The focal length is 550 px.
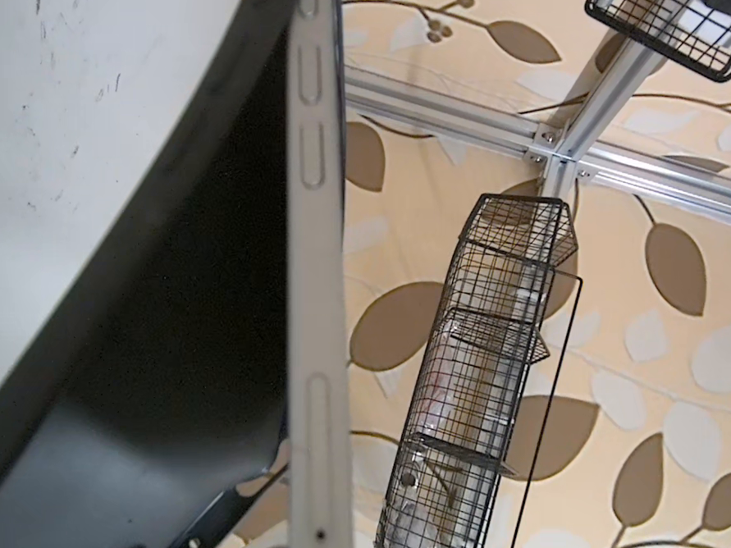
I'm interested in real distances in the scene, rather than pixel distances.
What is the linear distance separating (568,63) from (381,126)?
0.236 metres

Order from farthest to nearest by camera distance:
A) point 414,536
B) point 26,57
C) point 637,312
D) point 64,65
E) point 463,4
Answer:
point 637,312 → point 463,4 → point 414,536 → point 64,65 → point 26,57

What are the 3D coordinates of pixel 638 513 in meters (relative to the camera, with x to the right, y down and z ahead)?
(0.319, 0.265, 0.635)

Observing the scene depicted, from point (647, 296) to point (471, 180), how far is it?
0.257m

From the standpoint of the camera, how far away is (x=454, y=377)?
63.6 cm

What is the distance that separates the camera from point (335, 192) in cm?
8.3

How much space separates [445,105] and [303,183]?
0.692 meters

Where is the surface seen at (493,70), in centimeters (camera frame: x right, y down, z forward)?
(14.2, -21.0, 67.5)

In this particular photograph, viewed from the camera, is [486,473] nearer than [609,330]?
Yes

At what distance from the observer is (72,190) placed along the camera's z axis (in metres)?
0.408

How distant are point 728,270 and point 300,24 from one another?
0.782m

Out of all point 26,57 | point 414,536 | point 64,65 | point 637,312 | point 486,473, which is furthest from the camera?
point 637,312

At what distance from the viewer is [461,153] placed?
76.0 cm

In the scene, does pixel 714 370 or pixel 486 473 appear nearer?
pixel 486 473

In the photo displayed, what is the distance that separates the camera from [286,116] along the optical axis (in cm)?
8.6

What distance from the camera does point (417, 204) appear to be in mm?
739

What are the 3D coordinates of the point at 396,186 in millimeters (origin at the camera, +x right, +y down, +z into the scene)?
(38, -101, 745)

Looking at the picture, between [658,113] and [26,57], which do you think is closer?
[26,57]

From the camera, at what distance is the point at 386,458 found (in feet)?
2.121

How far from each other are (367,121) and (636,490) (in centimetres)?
54.7

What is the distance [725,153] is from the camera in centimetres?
68.3

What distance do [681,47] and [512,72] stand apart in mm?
347

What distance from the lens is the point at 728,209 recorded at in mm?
723
